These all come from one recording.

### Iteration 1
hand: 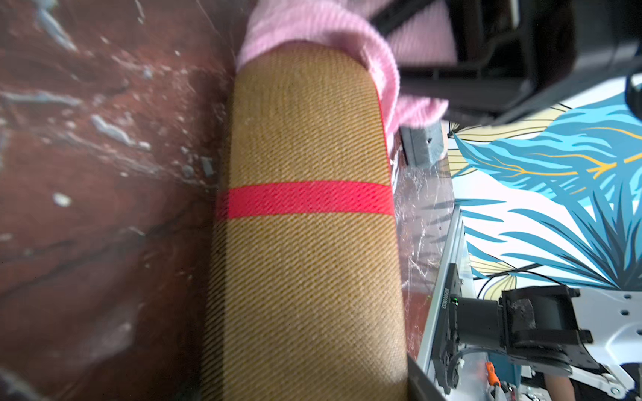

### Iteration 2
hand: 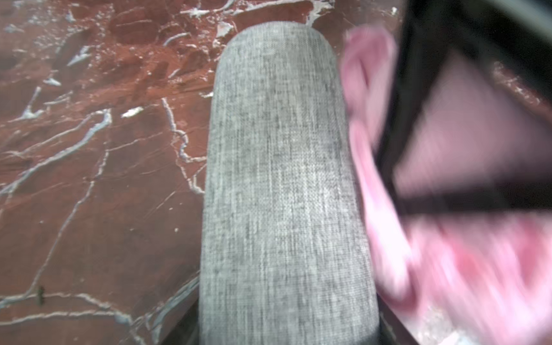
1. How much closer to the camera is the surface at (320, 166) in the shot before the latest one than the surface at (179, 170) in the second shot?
1.7 inches
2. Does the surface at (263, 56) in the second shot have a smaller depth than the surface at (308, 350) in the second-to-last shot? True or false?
False
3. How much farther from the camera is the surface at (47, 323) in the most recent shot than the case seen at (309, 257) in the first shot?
1.2 inches
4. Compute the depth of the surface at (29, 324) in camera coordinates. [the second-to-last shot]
2.2 inches
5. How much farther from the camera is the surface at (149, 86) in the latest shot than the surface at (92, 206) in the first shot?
2.8 inches
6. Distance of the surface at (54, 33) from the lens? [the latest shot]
6.0 inches
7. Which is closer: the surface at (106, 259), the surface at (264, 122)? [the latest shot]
The surface at (264, 122)
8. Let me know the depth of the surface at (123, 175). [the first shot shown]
3.0 inches
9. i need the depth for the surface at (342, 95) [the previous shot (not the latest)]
3.5 inches
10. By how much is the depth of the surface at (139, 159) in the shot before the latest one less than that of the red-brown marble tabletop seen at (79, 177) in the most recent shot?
1.7 inches
